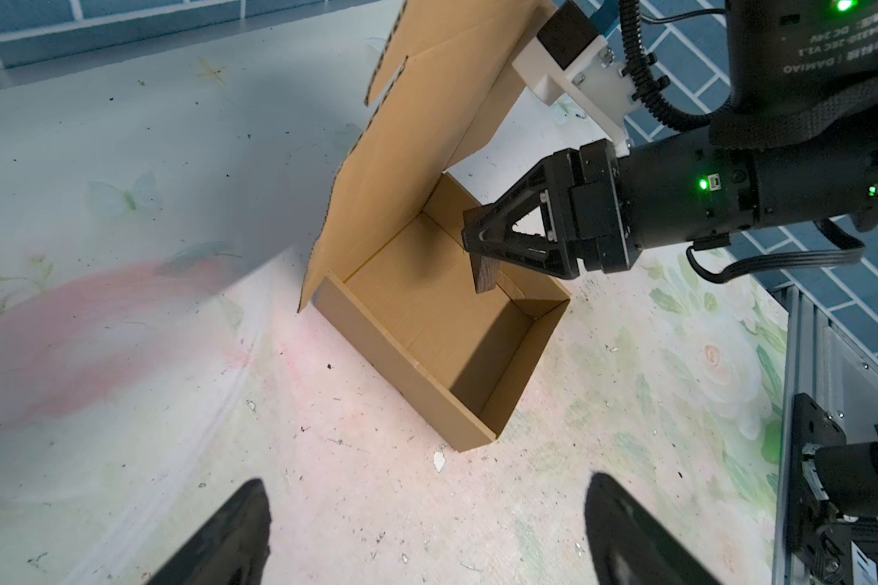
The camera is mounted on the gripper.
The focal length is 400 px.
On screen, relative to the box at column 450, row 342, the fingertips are lower.
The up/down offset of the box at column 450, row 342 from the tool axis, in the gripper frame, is 12.4 centimetres down.
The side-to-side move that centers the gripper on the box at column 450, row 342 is 1.9 centimetres to the right.
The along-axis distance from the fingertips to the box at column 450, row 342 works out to 20.5 centimetres.
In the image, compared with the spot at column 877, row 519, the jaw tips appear higher.
